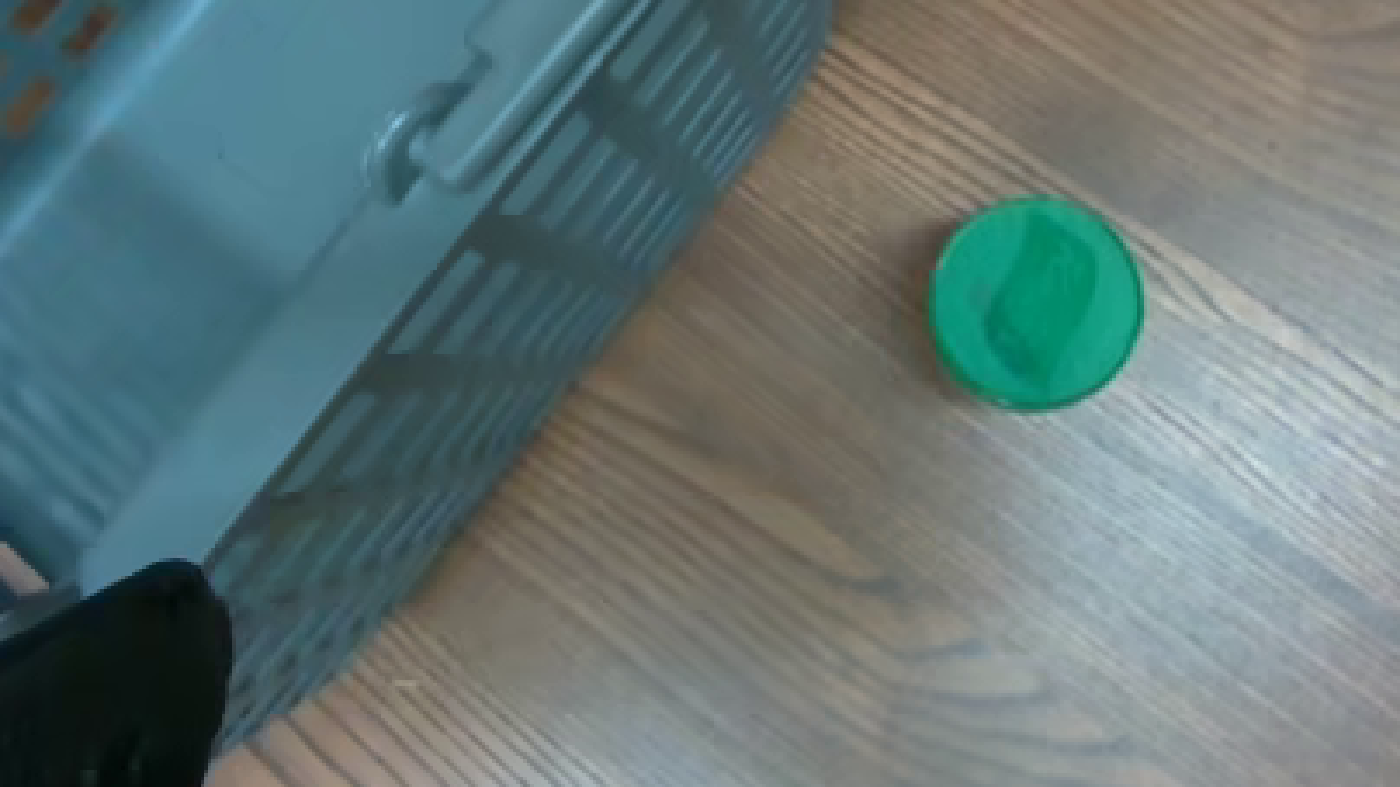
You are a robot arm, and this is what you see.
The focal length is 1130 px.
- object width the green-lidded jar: 67 millimeters.
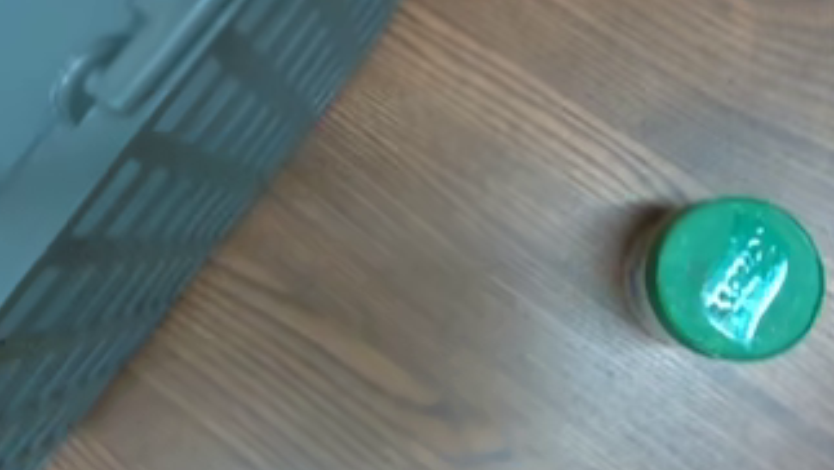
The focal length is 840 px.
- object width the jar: 70 millimeters.
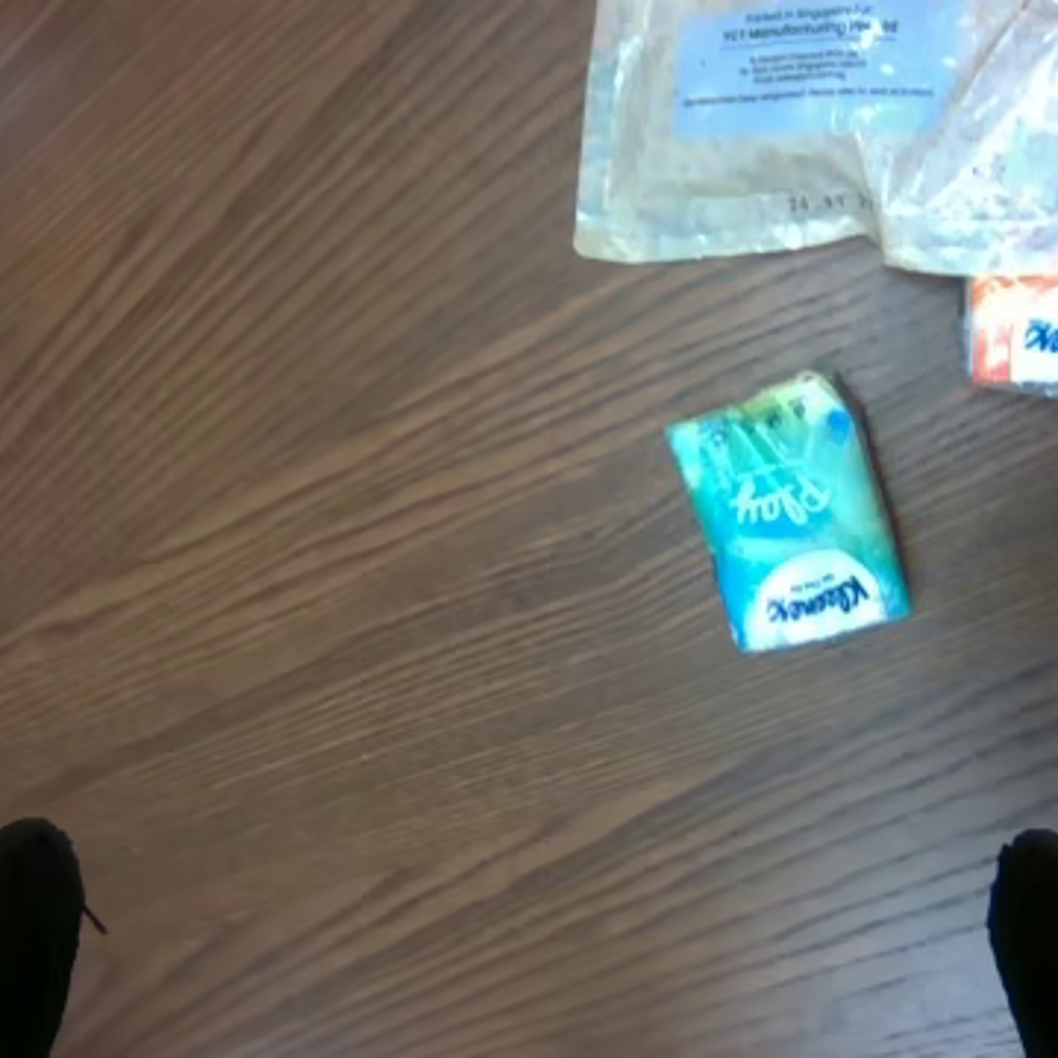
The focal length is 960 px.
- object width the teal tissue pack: 50 millimeters.
